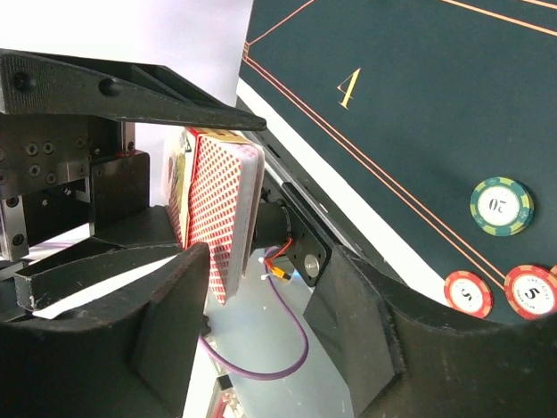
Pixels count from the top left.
How far back from the lens is point (x=324, y=172)?
a) 784 mm
b) 428 mm

b

Need depth of point (x=224, y=241) from the camera.
a) 81 mm
b) 144 mm
c) 254 mm
d) 449 mm

b

Report the depth value at point (x=524, y=30).
a) 352 mm
b) 232 mm
c) 535 mm
d) 814 mm

b

Distance of point (x=418, y=379) from camera < 100 mm?
a) Yes
b) No

a

Give me the depth of point (x=97, y=34).
a) 243 mm
b) 505 mm

b

How far does the camera sit from point (x=145, y=279)?
a) 208 mm
b) 435 mm
c) 99 mm

c

Point (x=531, y=132) is how far from the camera?
a) 234 mm
b) 421 mm

a

